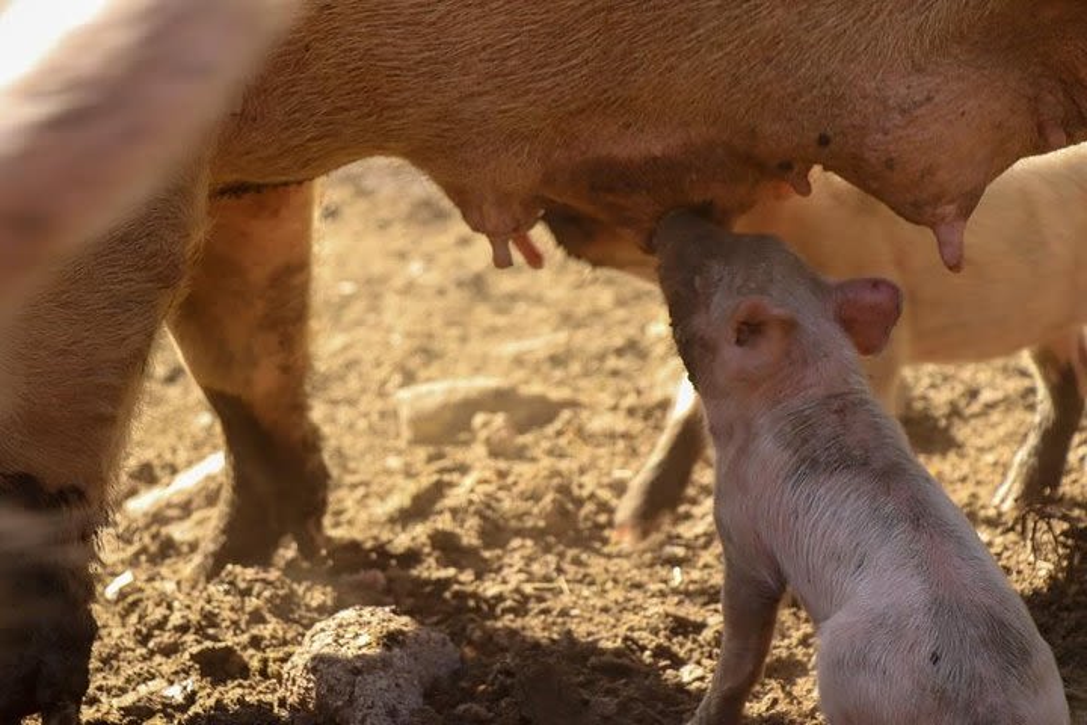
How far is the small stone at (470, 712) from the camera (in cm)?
309.8
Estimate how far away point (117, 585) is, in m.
3.907
